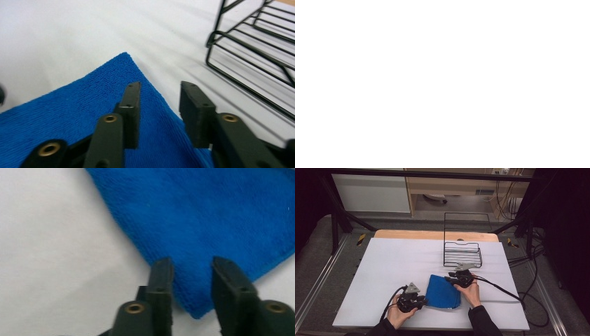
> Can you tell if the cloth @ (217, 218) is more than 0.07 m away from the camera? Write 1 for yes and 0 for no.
1
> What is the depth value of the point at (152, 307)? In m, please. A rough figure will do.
0.07
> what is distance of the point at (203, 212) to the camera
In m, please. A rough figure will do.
0.15
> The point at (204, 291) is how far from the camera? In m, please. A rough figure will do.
0.11
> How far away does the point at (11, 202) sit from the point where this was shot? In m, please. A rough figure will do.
0.15
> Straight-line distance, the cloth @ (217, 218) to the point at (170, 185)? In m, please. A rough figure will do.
0.04
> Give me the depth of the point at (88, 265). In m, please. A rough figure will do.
0.14
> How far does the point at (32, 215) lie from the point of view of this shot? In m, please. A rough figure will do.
0.15
